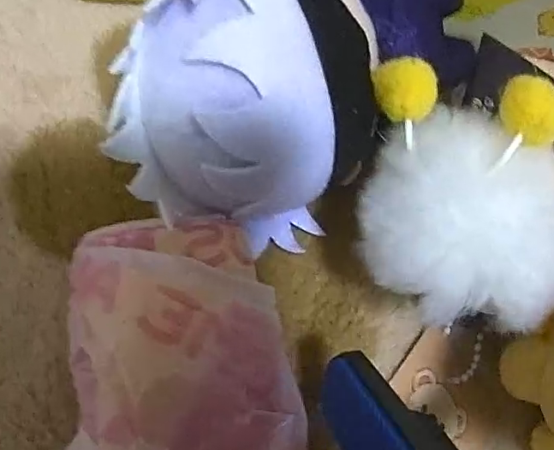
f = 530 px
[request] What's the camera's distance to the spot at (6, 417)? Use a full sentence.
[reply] From the viewpoint of this photo, the spot at (6, 417) is 11.6 centimetres away.
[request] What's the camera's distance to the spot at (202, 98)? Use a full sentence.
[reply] From the viewpoint of this photo, the spot at (202, 98) is 10.6 centimetres away.
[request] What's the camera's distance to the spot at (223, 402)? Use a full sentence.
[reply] From the viewpoint of this photo, the spot at (223, 402) is 10.6 centimetres away.
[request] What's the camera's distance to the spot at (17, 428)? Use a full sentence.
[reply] From the viewpoint of this photo, the spot at (17, 428) is 11.6 centimetres away.
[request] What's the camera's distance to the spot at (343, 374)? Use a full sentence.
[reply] From the viewpoint of this photo, the spot at (343, 374) is 11.0 centimetres away.
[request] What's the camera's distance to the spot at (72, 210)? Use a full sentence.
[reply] From the viewpoint of this photo, the spot at (72, 210) is 13.7 centimetres away.
